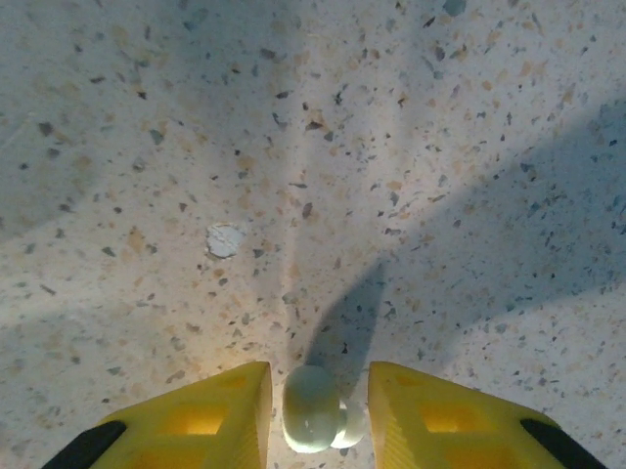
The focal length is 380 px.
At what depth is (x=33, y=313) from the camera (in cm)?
8.2

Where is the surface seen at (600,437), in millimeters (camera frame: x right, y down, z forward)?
(103, 72, 137)

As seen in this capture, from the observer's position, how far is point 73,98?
72mm

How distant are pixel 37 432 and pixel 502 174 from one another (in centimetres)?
12.9

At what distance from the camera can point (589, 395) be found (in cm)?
12.9

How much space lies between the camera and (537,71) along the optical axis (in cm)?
9.0

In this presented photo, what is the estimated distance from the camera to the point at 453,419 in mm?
72

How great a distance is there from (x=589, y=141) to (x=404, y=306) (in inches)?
2.55

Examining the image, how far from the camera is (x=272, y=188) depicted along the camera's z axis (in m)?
0.085

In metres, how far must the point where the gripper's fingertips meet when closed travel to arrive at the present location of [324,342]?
0.010

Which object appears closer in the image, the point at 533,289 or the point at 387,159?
the point at 387,159

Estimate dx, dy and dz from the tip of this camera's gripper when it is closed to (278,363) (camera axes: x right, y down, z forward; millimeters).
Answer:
(-11, -2, 6)

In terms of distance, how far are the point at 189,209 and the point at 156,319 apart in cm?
2.7

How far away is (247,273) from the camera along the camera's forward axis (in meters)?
0.089

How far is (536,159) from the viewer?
97mm

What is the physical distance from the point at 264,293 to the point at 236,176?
29mm

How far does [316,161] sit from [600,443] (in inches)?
5.83

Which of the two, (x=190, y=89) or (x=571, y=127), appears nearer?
(x=190, y=89)

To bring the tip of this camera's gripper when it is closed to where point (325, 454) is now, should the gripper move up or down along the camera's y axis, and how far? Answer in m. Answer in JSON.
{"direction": "down", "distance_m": 0.029}

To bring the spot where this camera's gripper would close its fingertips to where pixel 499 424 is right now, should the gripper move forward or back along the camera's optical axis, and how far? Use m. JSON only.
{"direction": "back", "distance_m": 0.032}

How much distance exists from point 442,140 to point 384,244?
2.8cm

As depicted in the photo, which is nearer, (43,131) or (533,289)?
(43,131)

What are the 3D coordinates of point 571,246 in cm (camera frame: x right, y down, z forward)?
(7.3, 0.2, 10.8)

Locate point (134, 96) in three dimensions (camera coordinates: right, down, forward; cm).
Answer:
(-3.5, -2.8, 7.4)

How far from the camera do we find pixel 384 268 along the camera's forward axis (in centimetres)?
9.7
